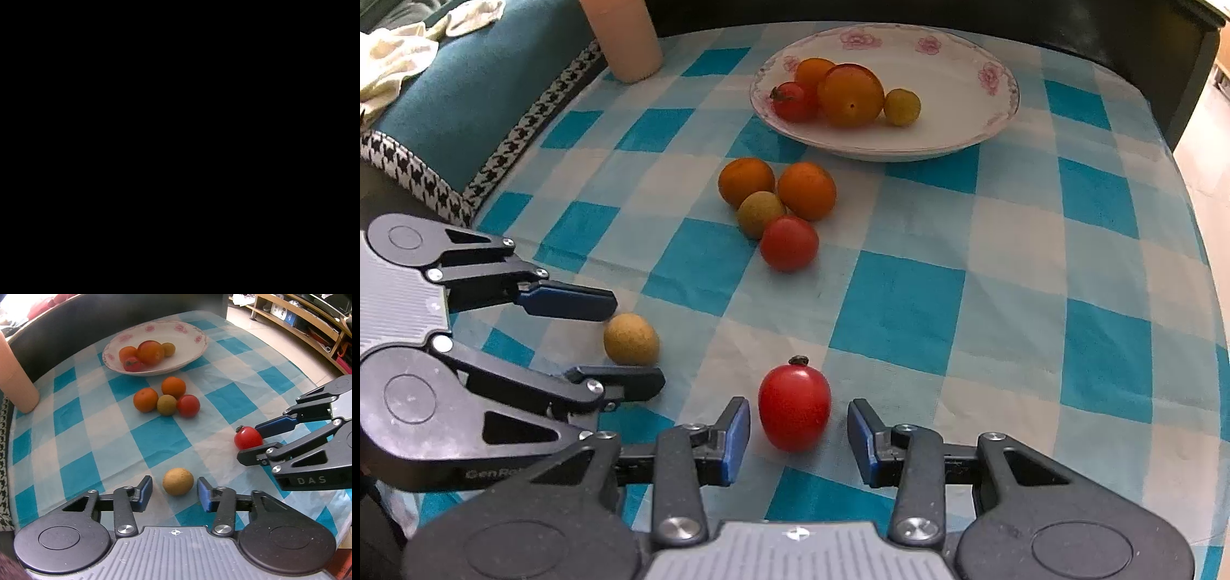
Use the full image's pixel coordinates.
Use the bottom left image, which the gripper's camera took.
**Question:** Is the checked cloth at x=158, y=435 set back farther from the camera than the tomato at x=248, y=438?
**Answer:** Yes

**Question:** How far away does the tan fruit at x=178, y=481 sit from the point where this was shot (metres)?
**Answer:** ~0.146 metres

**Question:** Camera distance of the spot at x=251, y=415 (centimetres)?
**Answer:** ~20.5 centimetres

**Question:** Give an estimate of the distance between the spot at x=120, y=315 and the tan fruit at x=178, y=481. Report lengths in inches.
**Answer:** ~14.8 inches

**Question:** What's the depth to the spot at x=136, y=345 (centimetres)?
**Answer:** ~27.5 centimetres

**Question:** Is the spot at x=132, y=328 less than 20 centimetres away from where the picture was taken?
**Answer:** No

